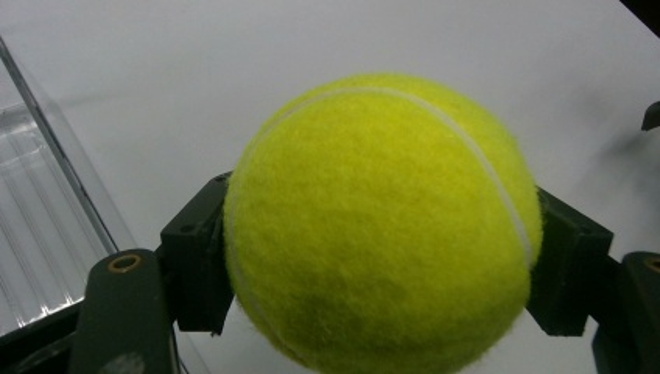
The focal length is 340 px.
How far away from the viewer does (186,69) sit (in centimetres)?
23.6

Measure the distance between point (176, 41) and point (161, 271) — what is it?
0.225m

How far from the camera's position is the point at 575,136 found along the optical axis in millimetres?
312

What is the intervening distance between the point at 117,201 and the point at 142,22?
5.28 inches

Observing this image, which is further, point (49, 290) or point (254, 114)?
point (254, 114)

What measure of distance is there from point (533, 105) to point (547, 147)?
43 millimetres

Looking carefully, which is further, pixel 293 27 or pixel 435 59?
pixel 435 59

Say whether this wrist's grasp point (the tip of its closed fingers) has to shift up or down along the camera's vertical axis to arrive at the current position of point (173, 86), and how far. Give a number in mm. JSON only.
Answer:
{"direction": "up", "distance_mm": 71}

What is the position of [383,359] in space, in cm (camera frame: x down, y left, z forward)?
(3.2, -1.0, 6.2)

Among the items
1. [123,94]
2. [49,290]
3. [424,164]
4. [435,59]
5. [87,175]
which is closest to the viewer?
[424,164]

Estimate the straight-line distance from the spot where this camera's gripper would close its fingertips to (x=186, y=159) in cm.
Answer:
14.6

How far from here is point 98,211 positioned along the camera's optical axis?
0.193 metres

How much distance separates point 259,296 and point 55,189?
0.190m

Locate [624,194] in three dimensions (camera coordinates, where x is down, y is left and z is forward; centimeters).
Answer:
(0.6, -26.6, 30.3)

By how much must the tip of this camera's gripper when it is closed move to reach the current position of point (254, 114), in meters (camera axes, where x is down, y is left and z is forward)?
(-0.053, 0.063, 0.125)

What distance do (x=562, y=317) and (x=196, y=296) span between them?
0.081m

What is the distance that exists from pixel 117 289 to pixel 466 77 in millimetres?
312

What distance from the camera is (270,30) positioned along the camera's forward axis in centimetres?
26.5

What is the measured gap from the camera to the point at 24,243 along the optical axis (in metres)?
0.179

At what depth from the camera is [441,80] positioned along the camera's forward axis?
0.958 feet

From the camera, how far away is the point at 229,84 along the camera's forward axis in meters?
0.240

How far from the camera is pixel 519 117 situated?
0.991 ft

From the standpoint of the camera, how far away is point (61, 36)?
0.730 feet

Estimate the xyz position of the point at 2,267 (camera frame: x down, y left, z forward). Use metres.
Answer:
(0.041, 0.170, 0.174)

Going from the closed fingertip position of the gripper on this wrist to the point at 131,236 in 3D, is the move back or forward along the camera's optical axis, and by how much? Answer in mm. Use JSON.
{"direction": "forward", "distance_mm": 80}

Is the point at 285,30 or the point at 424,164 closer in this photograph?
the point at 424,164

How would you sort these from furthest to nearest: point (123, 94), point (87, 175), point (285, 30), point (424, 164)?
point (285, 30) → point (123, 94) → point (87, 175) → point (424, 164)
